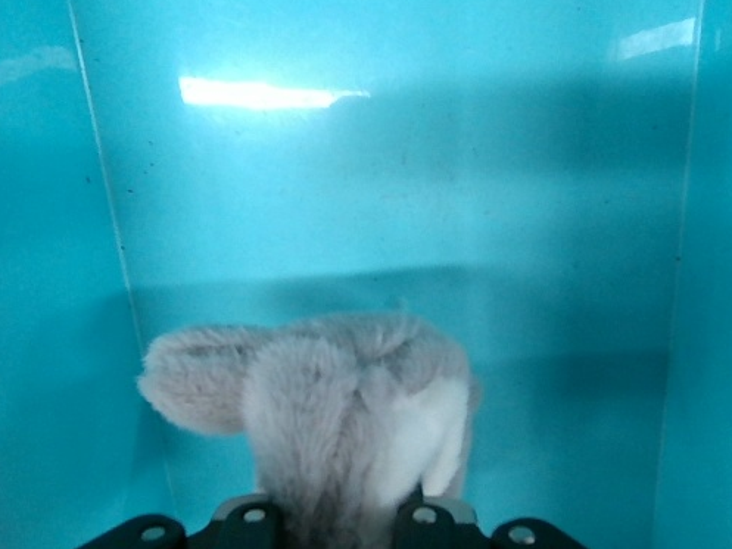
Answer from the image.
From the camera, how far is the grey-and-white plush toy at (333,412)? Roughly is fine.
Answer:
0.15 m
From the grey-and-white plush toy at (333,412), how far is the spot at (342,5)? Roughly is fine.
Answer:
0.14 m
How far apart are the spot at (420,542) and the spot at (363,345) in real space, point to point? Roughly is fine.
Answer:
0.07 m
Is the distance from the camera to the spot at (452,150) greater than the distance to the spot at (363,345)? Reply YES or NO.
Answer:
YES
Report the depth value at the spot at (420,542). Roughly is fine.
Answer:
0.11 m
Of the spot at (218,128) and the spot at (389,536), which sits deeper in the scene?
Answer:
the spot at (218,128)
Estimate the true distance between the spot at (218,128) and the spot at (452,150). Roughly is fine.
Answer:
0.09 m
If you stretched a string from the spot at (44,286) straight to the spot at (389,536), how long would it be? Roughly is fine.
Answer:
0.14 m
